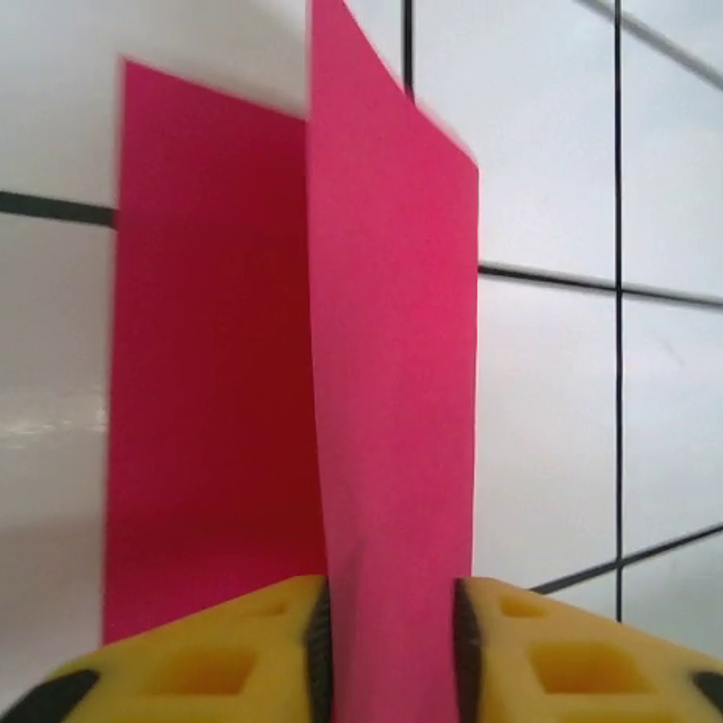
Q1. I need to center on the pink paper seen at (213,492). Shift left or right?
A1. Left

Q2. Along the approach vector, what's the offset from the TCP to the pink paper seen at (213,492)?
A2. 3.8 cm

